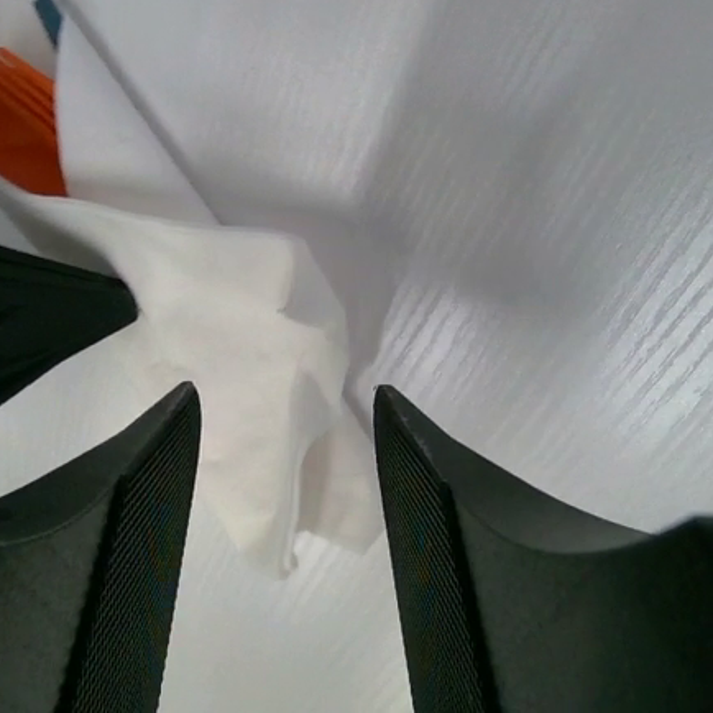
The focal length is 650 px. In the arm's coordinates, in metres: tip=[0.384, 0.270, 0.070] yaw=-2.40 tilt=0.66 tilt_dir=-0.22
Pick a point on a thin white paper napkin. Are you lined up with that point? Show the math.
Thin white paper napkin: at (243, 314)
Where the gripper would land, going straight down: (361, 319)
Error right in the picture ≈ -0.037 m
Error up in the picture ≈ -0.002 m
Picture right, in the arm's axes = (cos(yaw), sin(yaw)) = (cos(-2.40), sin(-2.40)) = (-0.737, -0.675)
Picture up, in the arm's axes = (-sin(yaw), cos(yaw)) = (0.675, -0.737)
Move = error right × picture right + error up × picture up = -0.037 × (-0.737, -0.675) + (-0.002) × (0.675, -0.737) = (0.026, 0.026) m
New position = tip + move = (0.384, 0.270) + (0.026, 0.026) = (0.410, 0.296) m
Length of the move = √(0.026² + 0.026²) = 0.037 m
Lined up (within 0.02 m)? 0.037 ≥ 0.02, so no
